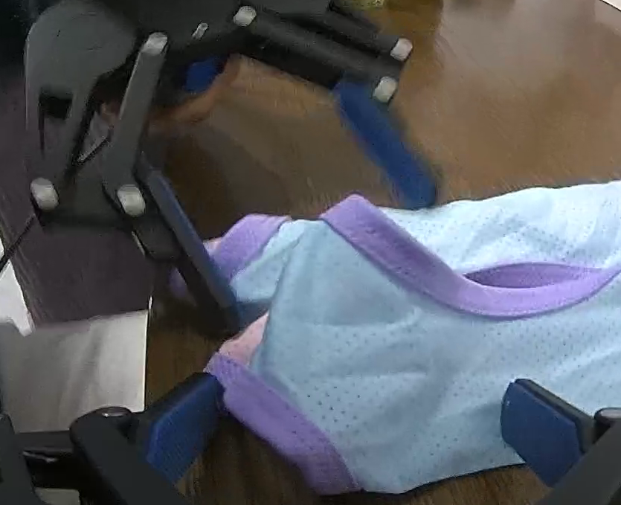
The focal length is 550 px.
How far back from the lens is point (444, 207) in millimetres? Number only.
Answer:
230
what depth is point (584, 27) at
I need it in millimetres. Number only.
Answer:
513
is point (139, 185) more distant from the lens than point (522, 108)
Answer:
No
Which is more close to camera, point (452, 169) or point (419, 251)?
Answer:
point (419, 251)
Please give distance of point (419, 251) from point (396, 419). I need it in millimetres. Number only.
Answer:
49
